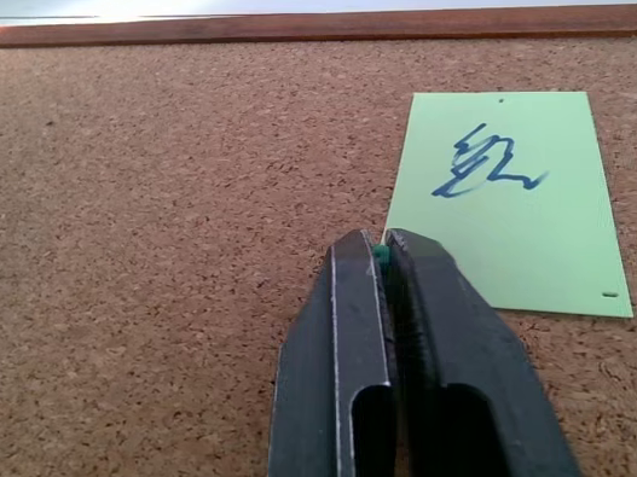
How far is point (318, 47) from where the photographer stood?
181mm

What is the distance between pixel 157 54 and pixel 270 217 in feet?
0.381

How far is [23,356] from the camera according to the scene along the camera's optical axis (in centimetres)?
11.2

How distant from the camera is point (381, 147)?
13.8cm

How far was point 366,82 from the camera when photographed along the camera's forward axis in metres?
0.160

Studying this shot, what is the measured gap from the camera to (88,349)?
0.110 m

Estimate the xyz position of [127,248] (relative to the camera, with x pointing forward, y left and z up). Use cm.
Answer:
(12.9, 5.1, -0.3)

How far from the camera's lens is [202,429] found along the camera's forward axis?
0.093m

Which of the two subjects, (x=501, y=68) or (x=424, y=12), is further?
(x=424, y=12)

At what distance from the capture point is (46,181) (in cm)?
15.5

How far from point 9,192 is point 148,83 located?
65mm

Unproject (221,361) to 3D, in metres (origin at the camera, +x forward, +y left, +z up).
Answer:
(0.102, 0.020, -0.026)

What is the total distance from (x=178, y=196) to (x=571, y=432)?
0.366 feet

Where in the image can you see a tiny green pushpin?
(381,254)

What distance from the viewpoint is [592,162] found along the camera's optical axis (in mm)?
120

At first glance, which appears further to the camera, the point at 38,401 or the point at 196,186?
the point at 196,186

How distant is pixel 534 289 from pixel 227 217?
0.255ft

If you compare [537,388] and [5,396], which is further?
[5,396]
